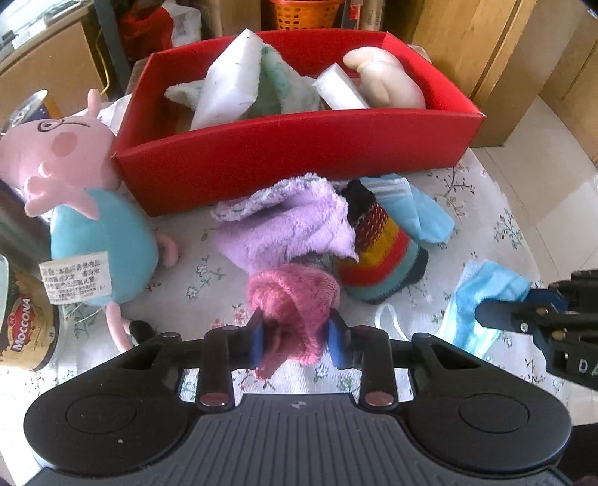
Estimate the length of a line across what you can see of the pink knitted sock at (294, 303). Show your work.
Physical span: about 5.3 cm
Edge pixels: (290, 263), (300, 364)
Apparent span = sqrt((300 - 290)^2 + (364 - 263)^2) = 101 px
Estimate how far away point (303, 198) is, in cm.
15.5
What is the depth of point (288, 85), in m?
0.220
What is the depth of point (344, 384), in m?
0.169
